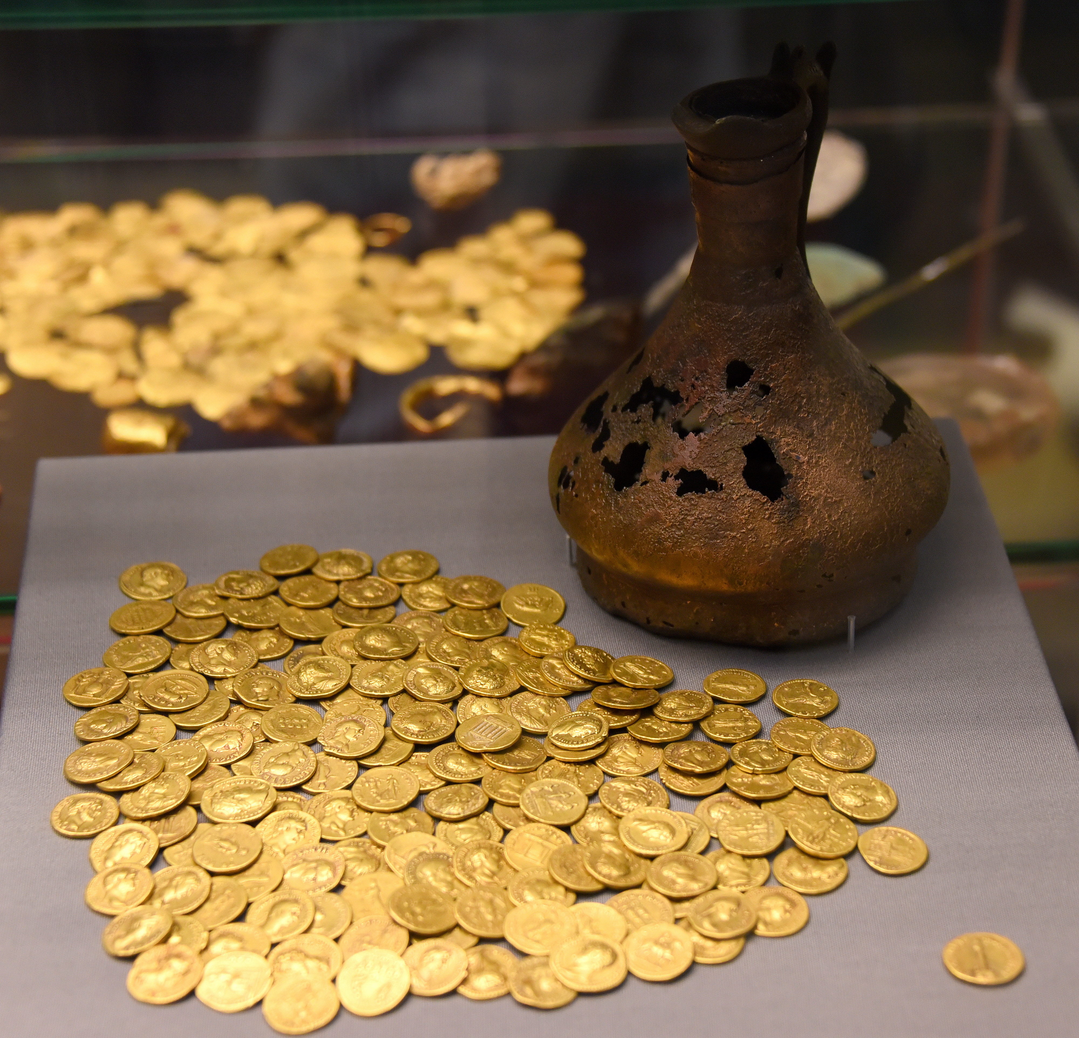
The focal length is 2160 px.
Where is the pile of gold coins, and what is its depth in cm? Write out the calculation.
Pixel: (434, 798)
Endpoints: (65, 765), (926, 849)
Span in pixels = sqrt((926 - 65)^2 + (849 - 765)^2) = 865 px
True span ≈ 23.5 cm
Distance = focal length * true span / span in pixels = 2160 * 23.5 / 865 = 58.7 cm
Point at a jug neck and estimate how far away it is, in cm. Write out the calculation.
Pixel: (748, 222)
Endpoints: (737, 300), (752, 160)
Span in pixels = sqrt((752 - 737)^2 + (300 - 160)^2) = 141 px
True span ≈ 3.9 cm
Distance = focal length * true span / span in pixels = 2160 * 3.9 / 141 = 59.7 cm
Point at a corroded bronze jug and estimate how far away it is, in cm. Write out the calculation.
Pixel: (748, 416)
Endpoints: (744, 640), (782, 49)
Span in pixels = sqrt((782 - 744)^2 + (640 - 49)^2) = 592 px
True span ≈ 16.6 cm
Distance = focal length * true span / span in pixels = 2160 * 16.6 / 592 = 60.6 cm
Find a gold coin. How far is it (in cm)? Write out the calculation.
Pixel: (983, 958)
Endpoints: (943, 954), (1025, 964)
Span in pixels = sqrt((1025 - 943)^2 + (964 - 954)^2) = 83 px
True span ≈ 2.1 cm
Distance = focal length * true span / span in pixels = 2160 * 2.1 / 83 = 54.7 cm
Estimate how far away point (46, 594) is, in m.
0.674
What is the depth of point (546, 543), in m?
0.692
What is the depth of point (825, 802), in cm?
58.5
